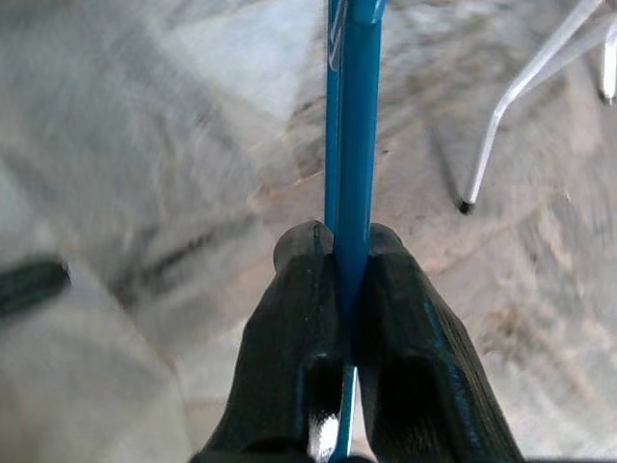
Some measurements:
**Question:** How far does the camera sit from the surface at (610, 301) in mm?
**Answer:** 1074

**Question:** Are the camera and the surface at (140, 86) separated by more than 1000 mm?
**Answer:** no

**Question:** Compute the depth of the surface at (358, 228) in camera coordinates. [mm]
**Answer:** 72

